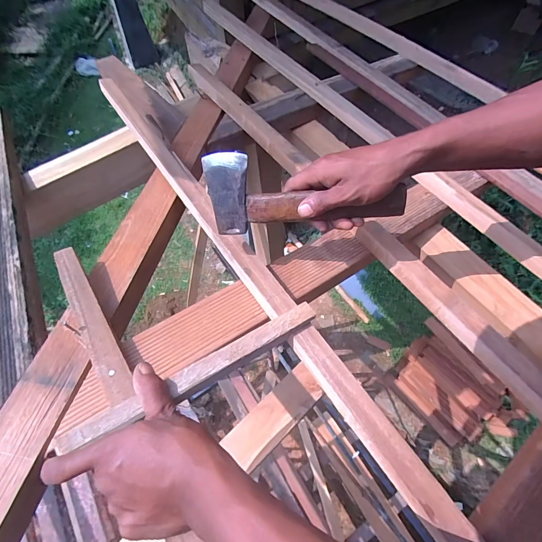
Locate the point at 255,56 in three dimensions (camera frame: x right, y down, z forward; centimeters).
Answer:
(-4.0, -54.4, 83.9)

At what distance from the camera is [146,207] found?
21.19 inches

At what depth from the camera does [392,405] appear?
8.595 ft

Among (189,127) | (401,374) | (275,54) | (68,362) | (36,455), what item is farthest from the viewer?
(401,374)

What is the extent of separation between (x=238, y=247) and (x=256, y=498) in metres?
0.302

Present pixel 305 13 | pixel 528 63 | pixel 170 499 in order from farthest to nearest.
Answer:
pixel 528 63, pixel 305 13, pixel 170 499

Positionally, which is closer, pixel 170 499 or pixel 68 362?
pixel 170 499

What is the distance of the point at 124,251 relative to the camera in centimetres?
48.2

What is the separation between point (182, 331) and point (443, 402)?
2.672 m

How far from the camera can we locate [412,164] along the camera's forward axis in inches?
13.39

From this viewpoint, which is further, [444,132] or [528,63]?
[528,63]

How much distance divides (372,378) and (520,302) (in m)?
2.376

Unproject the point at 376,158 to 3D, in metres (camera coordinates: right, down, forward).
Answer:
(0.110, -0.117, 0.344)

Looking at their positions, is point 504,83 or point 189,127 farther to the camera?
point 504,83

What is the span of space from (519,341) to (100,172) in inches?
36.76

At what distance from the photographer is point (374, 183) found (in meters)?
0.346

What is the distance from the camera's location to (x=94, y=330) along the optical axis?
37.7 centimetres

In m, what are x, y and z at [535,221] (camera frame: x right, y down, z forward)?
(0.473, -0.089, 0.589)

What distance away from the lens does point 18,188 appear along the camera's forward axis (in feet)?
2.348

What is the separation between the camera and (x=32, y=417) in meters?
0.349

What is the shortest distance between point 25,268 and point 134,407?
0.350 meters

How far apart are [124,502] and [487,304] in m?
0.575

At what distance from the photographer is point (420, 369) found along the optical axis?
256.1 centimetres
